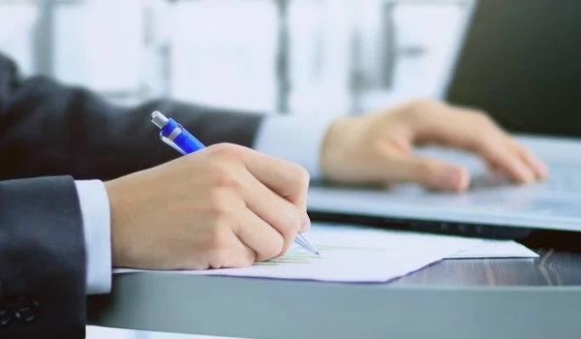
the spot at (x=98, y=211) camera distance: 75.5 cm
lens-to-blue pen @ (x=194, y=145) distance: 80.7 cm
the spot at (x=174, y=203) distance from lens: 76.4 cm
depth at the spot at (x=254, y=171): 78.7 cm
